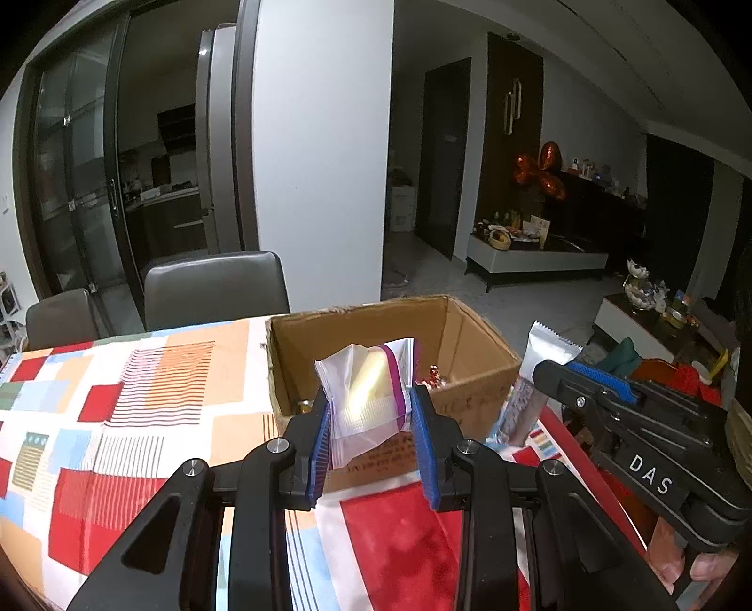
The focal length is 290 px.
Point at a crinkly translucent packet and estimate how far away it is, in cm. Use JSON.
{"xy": [364, 395], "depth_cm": 10.4}
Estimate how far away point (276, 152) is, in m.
1.026
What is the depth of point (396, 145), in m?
3.263
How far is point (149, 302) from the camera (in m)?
0.549
